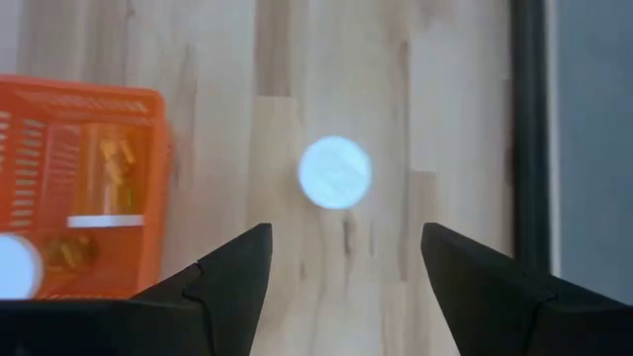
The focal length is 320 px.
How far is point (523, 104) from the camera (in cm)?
27.3
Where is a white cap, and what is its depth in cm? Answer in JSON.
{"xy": [334, 166], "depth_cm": 19.5}
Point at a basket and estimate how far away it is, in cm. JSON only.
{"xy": [60, 207], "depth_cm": 23.5}
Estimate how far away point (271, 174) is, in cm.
25.6
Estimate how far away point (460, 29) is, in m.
0.28
